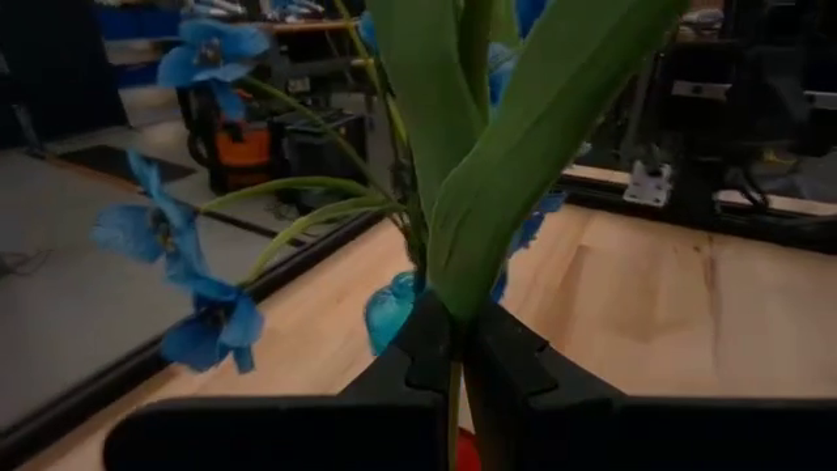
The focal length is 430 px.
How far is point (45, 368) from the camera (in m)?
1.497
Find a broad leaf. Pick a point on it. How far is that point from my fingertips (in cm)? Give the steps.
Where the fingertips would meet: at (460, 313), depth ~ 11.0 cm
Broad leaf: at (416, 25), depth ~ 9.3 cm
Forward = object depth - fingertip depth = 9.3 - 11.0 = -1.7 cm
Right of the fingertips ~ -1.1 cm
Down from the fingertips ~ -6.6 cm
Straight-line distance = sqrt(forward**2 + right**2 + down**2) = sqrt((-1.7)**2 + (-1.1)**2 + (-6.6)**2) = 6.9 cm
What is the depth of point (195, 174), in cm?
309.7
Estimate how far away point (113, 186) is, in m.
2.978
